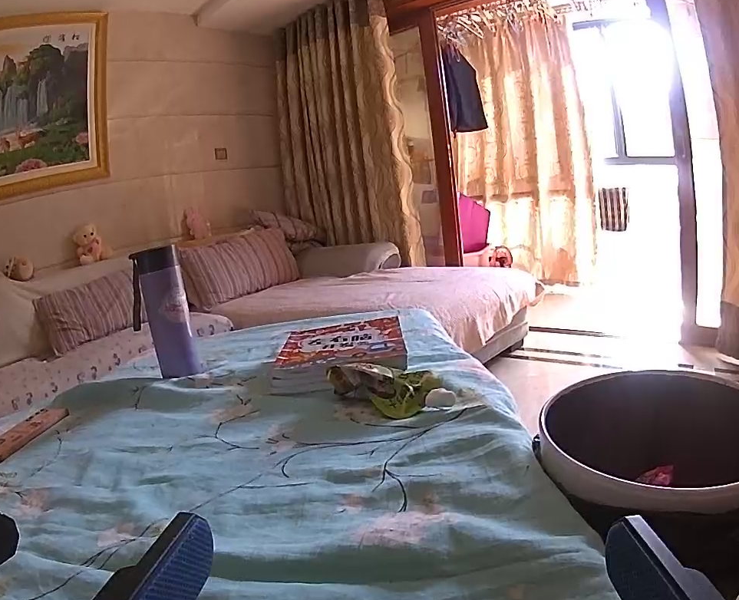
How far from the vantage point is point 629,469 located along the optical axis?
36.3 cm

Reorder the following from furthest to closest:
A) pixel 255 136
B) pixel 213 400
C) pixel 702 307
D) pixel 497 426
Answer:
pixel 255 136 > pixel 702 307 > pixel 213 400 > pixel 497 426

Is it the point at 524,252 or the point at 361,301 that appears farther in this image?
the point at 524,252

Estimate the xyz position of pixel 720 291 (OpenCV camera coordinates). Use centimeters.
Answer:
(153.0, -10.3, 166.6)

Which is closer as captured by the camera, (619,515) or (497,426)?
(619,515)

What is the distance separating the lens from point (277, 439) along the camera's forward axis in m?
0.41

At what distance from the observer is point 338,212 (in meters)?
3.00

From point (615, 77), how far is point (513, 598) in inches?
153.41

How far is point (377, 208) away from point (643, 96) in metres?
2.25

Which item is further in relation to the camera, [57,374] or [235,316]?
[235,316]

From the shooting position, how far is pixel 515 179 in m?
3.73

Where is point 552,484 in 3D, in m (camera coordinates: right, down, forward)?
(0.115, 0.114, 0.265)

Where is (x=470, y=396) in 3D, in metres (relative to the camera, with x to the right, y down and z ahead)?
(0.094, 0.089, 0.426)

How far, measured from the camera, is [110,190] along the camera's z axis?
2365mm

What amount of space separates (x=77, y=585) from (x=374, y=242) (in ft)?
8.86

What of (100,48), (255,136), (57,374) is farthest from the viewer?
(255,136)

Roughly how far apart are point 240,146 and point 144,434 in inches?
114.44

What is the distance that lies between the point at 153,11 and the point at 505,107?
2.79 m

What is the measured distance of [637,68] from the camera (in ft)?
9.44

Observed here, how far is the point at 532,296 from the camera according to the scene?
82.83 inches

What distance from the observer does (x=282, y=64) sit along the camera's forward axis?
3.06m

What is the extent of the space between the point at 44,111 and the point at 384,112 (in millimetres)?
1950

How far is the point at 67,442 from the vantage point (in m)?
0.47
